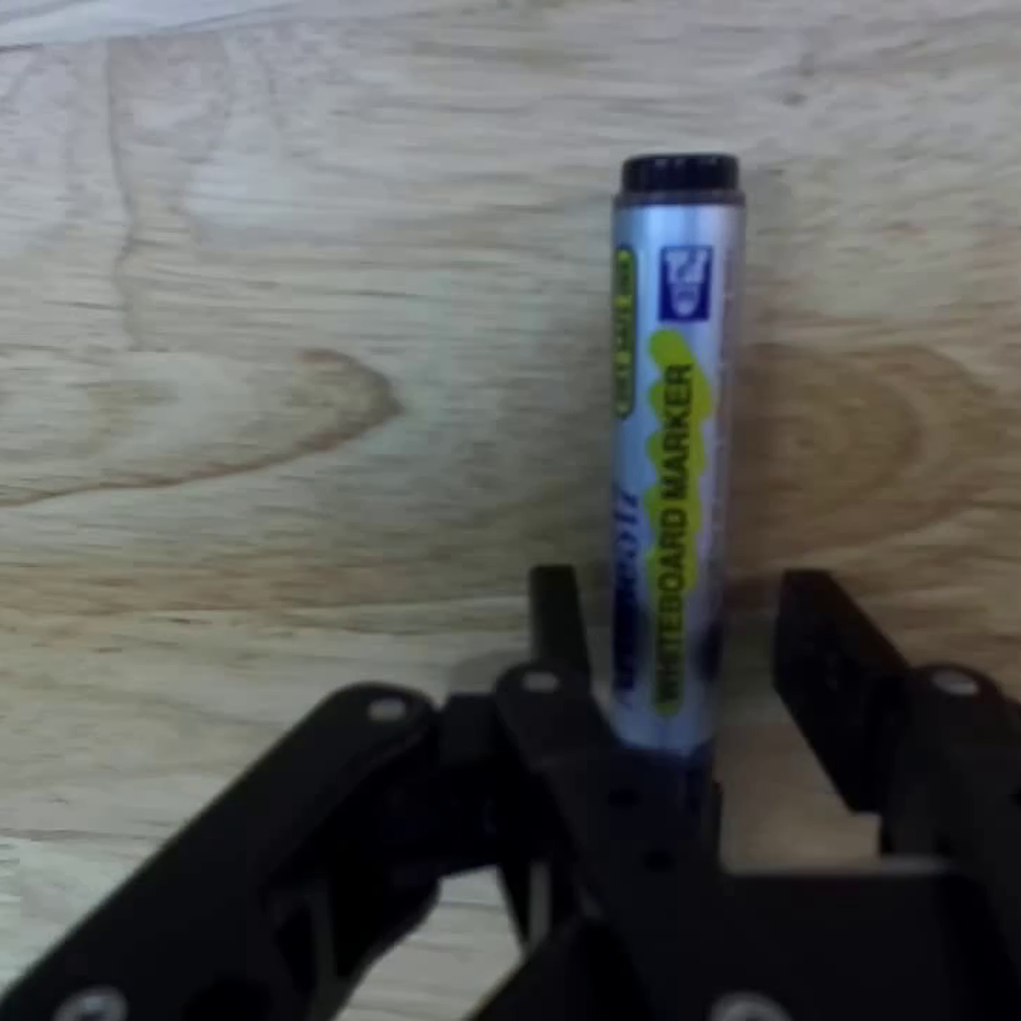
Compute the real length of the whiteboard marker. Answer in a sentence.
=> It's about 8.9 centimeters long.
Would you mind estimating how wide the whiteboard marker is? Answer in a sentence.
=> My estimate is 1.7 centimeters.
